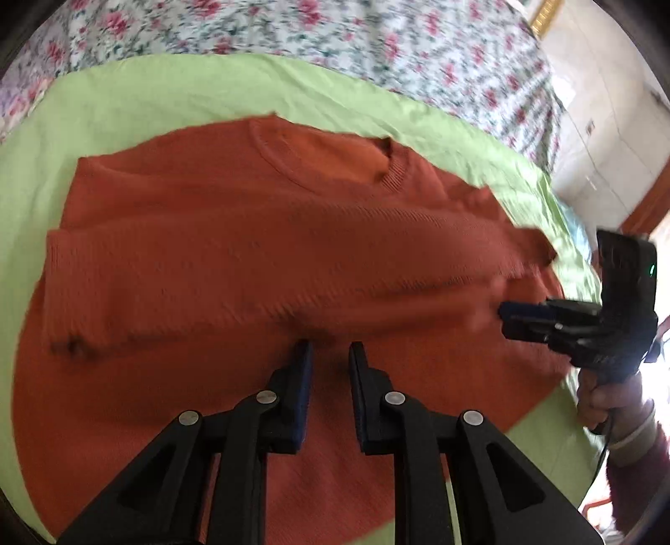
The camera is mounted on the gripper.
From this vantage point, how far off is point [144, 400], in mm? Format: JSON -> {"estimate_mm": 86}
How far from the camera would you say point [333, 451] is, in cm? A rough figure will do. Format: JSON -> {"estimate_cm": 10}
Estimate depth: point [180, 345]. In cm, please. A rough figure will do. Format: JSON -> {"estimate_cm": 10}
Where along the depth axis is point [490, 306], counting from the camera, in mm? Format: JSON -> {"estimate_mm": 175}
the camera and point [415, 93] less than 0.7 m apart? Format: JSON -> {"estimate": true}
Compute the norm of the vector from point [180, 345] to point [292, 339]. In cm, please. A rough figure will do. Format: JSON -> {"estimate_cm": 5}
